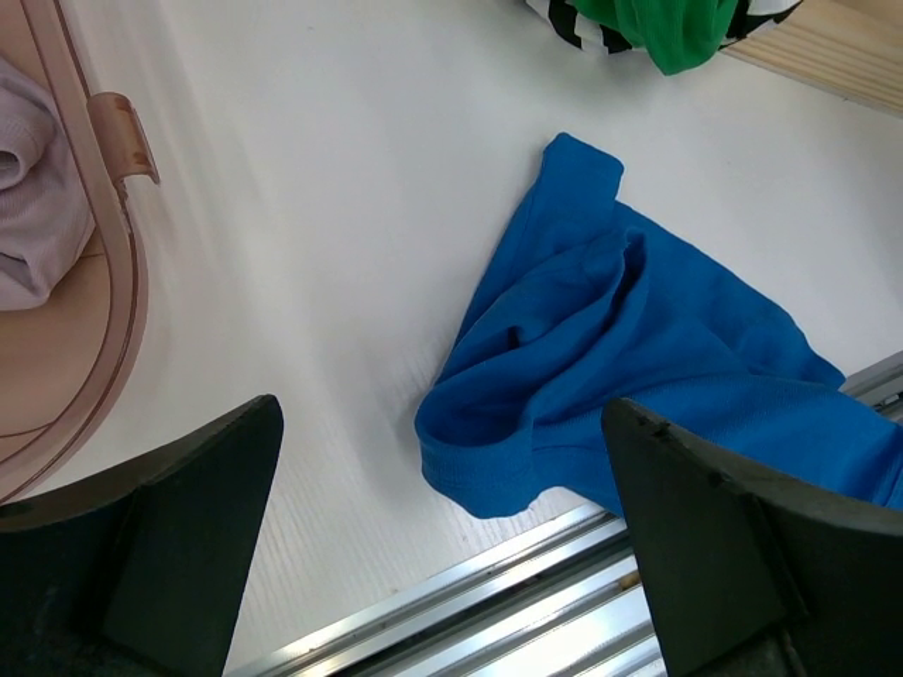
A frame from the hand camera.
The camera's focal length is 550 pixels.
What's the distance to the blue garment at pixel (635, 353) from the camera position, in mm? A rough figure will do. 330 millimetres
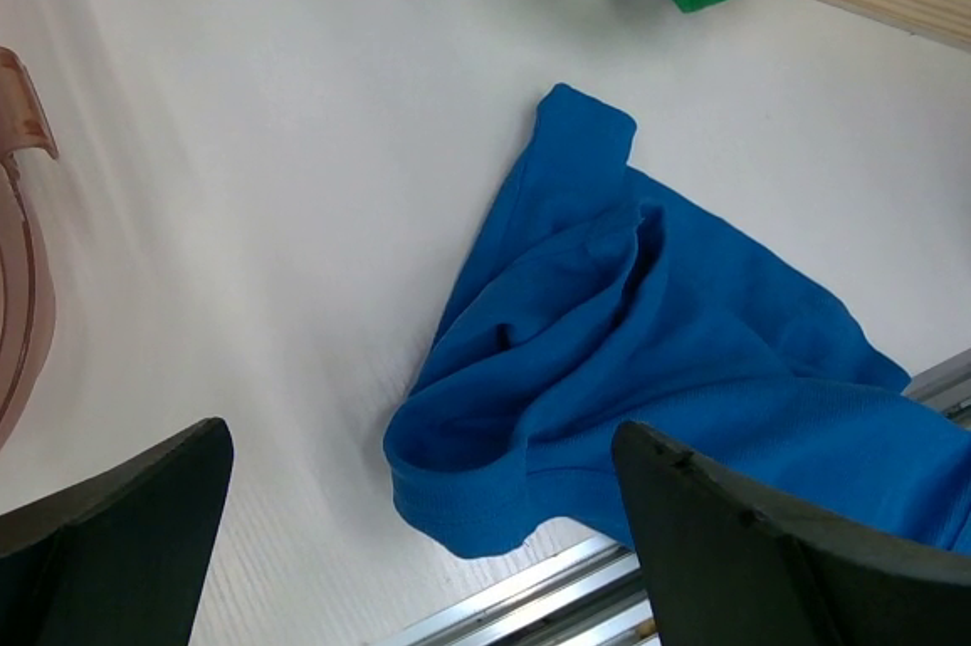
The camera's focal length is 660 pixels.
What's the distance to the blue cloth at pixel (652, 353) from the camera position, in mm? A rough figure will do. 322 millimetres
